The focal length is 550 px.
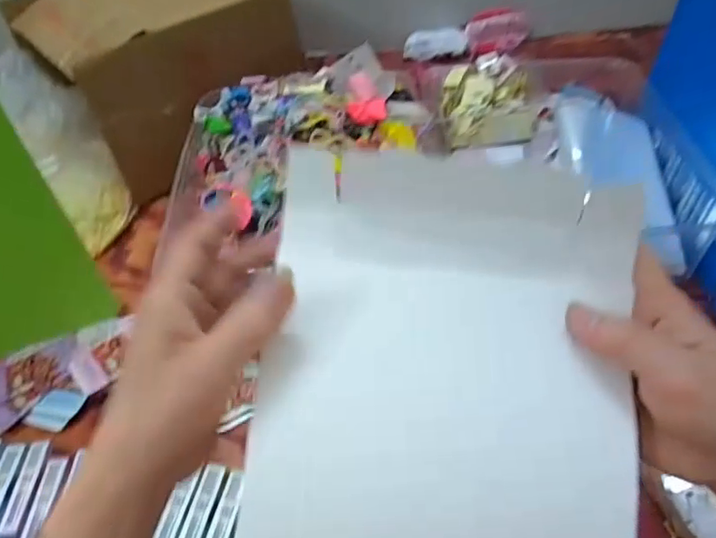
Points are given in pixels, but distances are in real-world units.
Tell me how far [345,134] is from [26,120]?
531mm

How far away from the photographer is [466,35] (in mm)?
1318

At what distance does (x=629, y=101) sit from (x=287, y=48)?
61.0 centimetres

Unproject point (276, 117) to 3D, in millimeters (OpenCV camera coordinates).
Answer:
(-120, -221, 799)

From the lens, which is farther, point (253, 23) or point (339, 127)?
point (253, 23)

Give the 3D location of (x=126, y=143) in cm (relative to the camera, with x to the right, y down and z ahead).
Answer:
(-36.9, -19.9, 86.9)

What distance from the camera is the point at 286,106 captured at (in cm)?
81.2

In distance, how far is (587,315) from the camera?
0.892 ft

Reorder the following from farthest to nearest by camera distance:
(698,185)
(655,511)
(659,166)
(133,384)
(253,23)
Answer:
(253,23), (659,166), (698,185), (655,511), (133,384)

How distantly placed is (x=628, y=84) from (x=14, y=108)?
1.009 meters

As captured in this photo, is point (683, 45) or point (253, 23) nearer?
point (683, 45)

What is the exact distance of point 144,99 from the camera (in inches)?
33.79

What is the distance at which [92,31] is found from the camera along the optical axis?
0.865 m

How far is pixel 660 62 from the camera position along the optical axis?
839mm

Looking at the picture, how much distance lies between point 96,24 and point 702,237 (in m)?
0.949

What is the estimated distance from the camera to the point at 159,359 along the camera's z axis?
0.824 ft

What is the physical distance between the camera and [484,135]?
792mm

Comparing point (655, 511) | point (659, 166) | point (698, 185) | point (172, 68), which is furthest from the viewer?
point (172, 68)

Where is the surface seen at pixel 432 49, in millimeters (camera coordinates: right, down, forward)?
(175, -510, 1274)

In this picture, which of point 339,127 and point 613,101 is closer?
point 339,127

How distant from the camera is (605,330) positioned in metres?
0.268

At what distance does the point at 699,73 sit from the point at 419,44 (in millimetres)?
678

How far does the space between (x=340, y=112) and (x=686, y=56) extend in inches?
19.80
